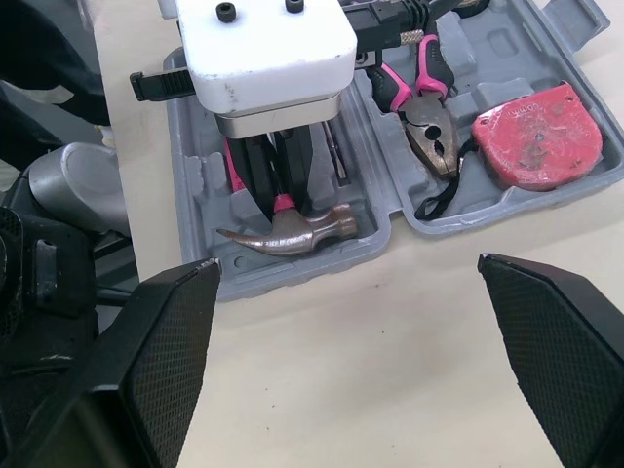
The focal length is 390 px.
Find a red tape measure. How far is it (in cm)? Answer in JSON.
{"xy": [536, 128], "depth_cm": 21.2}
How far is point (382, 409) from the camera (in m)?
0.194
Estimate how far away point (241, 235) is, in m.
0.214
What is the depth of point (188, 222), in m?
0.233
